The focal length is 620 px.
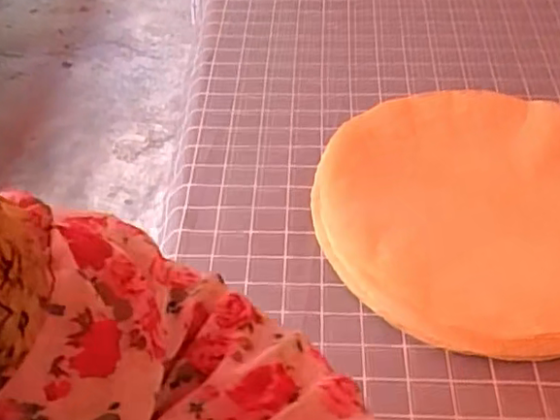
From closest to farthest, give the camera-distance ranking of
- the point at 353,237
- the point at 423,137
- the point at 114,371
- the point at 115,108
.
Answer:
the point at 114,371, the point at 353,237, the point at 423,137, the point at 115,108

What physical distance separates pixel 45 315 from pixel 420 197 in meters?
0.521

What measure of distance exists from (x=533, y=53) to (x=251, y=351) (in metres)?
0.802

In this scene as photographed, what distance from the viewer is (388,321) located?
60.1 centimetres

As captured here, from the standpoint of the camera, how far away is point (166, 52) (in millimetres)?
2032

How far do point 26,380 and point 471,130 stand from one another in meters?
0.652

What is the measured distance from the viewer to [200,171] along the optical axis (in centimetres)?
76.0

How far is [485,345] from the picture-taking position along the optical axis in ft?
1.874

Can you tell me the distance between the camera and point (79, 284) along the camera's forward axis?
0.740ft

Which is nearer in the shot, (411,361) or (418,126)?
(411,361)

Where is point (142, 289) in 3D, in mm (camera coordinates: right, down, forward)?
(-53, 31, 241)

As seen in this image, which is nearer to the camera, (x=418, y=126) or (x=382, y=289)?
(x=382, y=289)

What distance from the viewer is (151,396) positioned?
0.780 ft

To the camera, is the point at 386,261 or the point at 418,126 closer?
the point at 386,261

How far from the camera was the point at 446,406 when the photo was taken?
0.554 m

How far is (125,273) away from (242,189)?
491 millimetres

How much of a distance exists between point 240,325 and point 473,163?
513 mm

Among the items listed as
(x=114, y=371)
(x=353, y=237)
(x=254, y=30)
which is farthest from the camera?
(x=254, y=30)

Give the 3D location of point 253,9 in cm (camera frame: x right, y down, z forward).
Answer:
(-4.1, -31.5, 97.4)

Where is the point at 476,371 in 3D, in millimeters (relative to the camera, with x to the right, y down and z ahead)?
(181, 149, 573)

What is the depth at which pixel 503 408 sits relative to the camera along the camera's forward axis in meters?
0.550

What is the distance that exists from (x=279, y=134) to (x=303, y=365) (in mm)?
543

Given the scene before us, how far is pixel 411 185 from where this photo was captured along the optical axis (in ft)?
2.255
